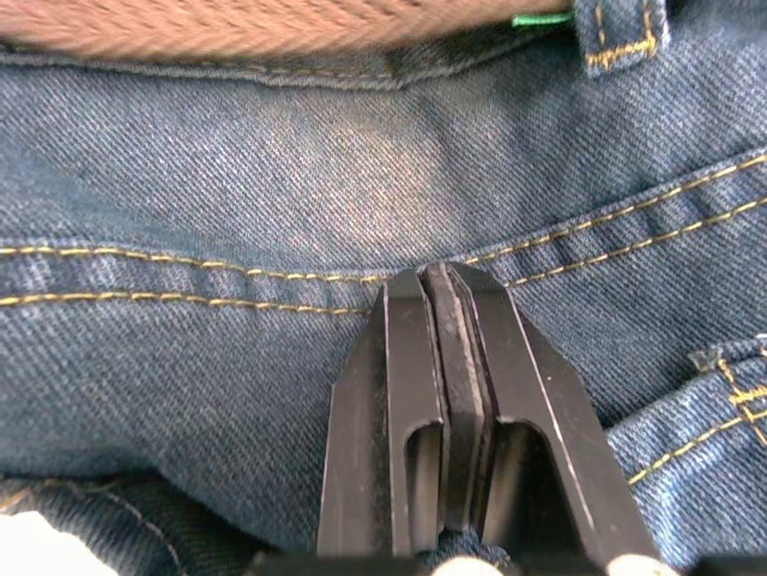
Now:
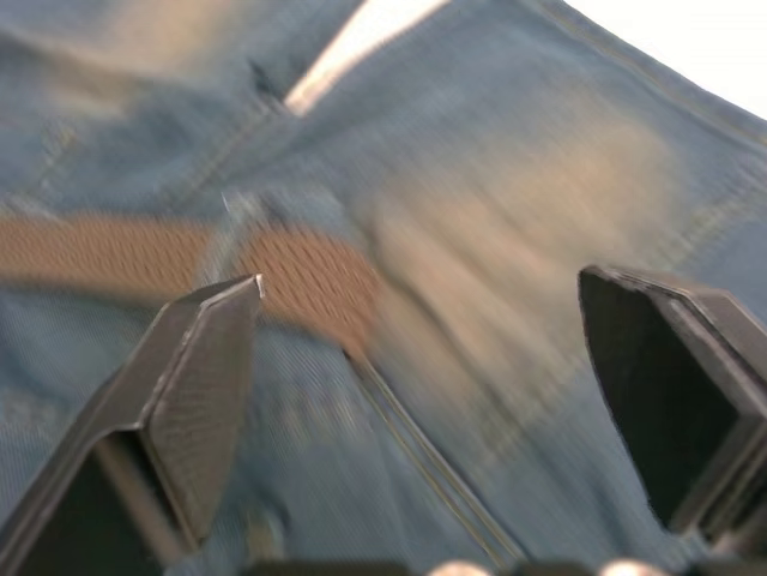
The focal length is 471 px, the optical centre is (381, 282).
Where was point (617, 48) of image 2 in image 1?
out of view
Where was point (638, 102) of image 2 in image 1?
out of view
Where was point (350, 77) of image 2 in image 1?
out of view
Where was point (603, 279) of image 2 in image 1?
on the gripper
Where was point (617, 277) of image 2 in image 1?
on the gripper
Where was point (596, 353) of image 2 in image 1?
on the gripper
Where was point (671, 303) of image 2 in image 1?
on the gripper
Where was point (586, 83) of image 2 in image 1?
out of view
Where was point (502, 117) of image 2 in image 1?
out of view
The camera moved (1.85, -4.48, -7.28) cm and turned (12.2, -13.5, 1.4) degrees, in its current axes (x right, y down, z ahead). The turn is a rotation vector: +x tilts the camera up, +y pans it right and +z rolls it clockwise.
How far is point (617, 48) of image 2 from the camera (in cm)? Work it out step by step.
Match in image 1: out of view, so can't triangulate
Estimated depth ≈ 26.8 cm
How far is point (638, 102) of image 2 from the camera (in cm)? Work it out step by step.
Match in image 1: out of view, so can't triangulate
Estimated depth ≈ 24.7 cm
